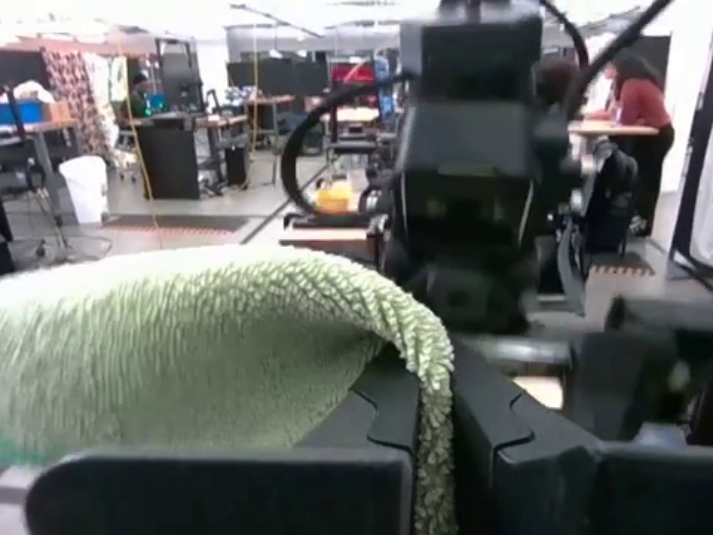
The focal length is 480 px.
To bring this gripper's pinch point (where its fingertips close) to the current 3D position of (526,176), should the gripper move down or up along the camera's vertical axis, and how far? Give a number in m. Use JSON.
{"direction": "up", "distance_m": 0.051}

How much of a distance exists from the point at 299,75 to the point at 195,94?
118.1 centimetres

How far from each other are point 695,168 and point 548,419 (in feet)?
13.67

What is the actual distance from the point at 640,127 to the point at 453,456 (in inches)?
157.58

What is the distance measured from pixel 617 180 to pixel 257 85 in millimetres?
4473

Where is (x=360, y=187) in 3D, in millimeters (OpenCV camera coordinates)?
(21, -376, 2287)

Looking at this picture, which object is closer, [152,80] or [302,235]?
[302,235]

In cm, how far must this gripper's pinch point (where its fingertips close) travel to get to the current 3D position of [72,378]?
8.2

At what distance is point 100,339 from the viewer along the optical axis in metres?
0.11

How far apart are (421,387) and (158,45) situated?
604.0 centimetres

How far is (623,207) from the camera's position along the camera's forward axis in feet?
6.43

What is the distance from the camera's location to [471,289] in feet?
0.60

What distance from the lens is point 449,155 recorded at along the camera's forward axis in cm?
16.6

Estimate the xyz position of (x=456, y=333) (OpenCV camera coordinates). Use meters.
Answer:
(0.039, 0.026, 0.187)

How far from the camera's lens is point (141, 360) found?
4.32 inches

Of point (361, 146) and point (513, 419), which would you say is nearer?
point (513, 419)

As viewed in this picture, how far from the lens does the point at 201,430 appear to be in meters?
0.11

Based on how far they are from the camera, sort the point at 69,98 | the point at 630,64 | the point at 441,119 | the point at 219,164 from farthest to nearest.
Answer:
the point at 219,164 → the point at 69,98 → the point at 630,64 → the point at 441,119

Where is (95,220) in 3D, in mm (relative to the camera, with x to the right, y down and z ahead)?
(-2654, -477, 5034)

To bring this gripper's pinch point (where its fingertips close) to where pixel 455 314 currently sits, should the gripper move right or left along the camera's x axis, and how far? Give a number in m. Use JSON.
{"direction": "right", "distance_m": 0.022}

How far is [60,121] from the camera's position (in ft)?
16.14

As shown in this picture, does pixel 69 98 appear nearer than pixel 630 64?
No

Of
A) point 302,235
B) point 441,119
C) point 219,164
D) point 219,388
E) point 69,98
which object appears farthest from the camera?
point 219,164

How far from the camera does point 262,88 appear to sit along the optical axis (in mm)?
5470

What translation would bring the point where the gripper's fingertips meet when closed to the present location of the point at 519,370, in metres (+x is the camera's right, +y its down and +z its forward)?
(0.045, 0.019, 0.069)

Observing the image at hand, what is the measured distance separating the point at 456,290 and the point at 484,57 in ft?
0.32

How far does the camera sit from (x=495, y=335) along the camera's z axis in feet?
0.61
